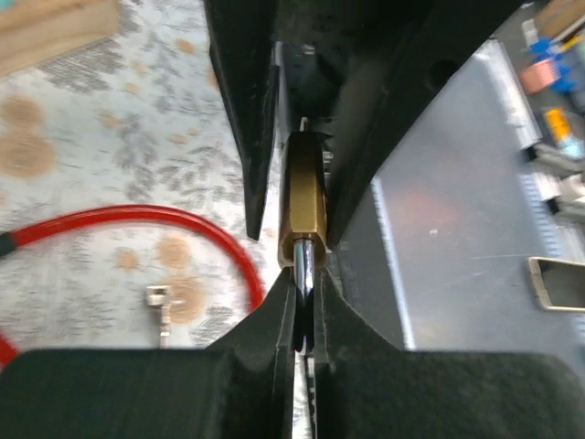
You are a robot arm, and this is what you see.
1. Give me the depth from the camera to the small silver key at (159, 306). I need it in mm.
Looks like 322 mm.
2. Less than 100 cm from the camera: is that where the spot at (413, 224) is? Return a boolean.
True
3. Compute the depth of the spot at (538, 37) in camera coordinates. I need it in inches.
The spot at (538, 37) sits about 128.9 in away.
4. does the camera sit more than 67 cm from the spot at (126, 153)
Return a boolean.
False
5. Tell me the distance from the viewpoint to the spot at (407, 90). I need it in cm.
About 10.7 cm.
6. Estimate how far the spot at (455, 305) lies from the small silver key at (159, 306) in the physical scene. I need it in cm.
Somewhere around 34.3 cm.
